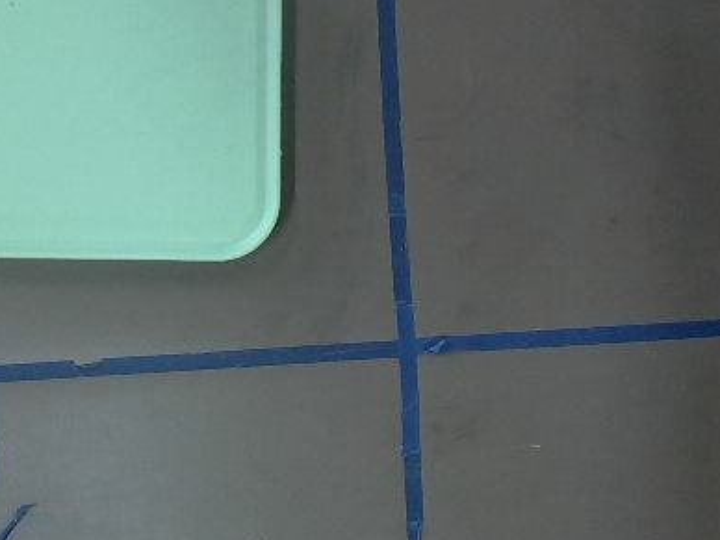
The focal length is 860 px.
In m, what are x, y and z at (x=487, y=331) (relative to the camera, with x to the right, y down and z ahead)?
(0.074, 0.036, 0.497)

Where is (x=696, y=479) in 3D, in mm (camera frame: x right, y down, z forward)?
(199, 124, 497)

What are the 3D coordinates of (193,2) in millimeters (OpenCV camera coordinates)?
(-93, -149, 495)

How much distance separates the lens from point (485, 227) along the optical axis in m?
0.497

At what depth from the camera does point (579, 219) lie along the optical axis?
19.60 inches

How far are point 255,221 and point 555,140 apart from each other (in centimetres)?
17.8

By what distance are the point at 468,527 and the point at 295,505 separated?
102 millimetres

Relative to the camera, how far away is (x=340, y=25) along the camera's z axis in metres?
0.498

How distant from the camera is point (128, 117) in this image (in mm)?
493

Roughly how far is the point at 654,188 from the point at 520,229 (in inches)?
3.19

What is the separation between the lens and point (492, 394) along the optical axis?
0.496 m

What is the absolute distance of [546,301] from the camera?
49.7 cm

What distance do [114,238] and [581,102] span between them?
27.7 centimetres

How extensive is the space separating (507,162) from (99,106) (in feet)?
0.763

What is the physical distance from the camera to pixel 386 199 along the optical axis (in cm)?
49.7

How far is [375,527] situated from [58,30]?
1.095 feet

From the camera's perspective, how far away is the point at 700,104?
49.9 cm

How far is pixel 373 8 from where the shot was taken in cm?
49.8
